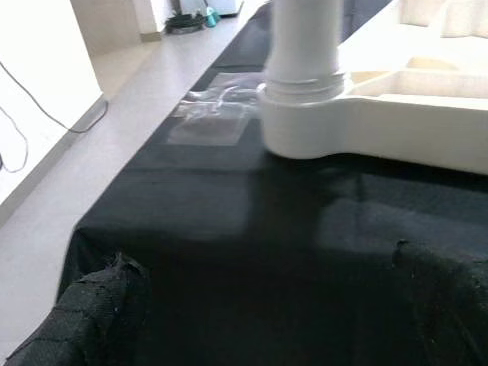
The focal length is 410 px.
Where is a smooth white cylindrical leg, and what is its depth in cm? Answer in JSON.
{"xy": [302, 67], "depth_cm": 23.7}
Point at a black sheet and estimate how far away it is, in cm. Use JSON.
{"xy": [264, 248], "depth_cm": 21.1}
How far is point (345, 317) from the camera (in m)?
0.215
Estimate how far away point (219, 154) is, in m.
0.292
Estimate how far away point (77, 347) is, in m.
0.066
